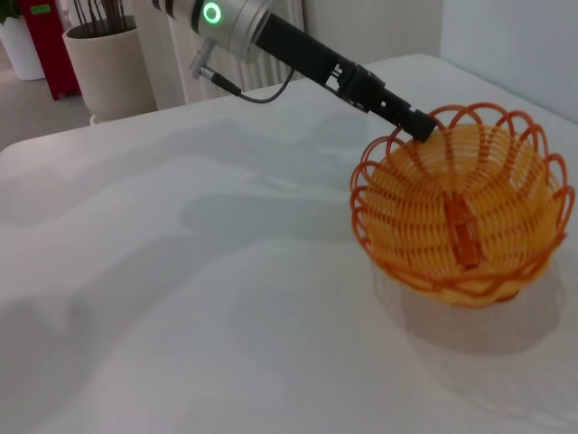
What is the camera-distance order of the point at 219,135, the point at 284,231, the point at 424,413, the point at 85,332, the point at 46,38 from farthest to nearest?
the point at 46,38 > the point at 219,135 > the point at 284,231 > the point at 85,332 > the point at 424,413

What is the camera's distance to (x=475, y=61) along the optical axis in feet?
2.259

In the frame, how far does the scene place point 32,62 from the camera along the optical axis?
2.709 meters

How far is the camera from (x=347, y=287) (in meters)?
0.379

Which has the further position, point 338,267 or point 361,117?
point 361,117

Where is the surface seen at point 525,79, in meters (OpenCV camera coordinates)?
(0.255, -0.154, 0.611)

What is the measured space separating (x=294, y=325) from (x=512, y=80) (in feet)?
1.430

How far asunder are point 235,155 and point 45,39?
233.4 centimetres

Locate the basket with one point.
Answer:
[461, 204]

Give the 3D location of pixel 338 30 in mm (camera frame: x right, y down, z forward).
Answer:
(118, -507, 1484)

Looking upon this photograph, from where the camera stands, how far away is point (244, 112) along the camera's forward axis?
26.16 inches

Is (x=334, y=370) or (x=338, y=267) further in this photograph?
(x=338, y=267)

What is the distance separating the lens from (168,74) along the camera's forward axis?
1628 millimetres

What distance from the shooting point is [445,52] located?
2.454ft

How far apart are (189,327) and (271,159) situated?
0.236m

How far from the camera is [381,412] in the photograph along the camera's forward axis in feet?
0.963

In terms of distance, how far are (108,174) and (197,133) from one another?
0.376 feet

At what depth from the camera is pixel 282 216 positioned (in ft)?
1.518
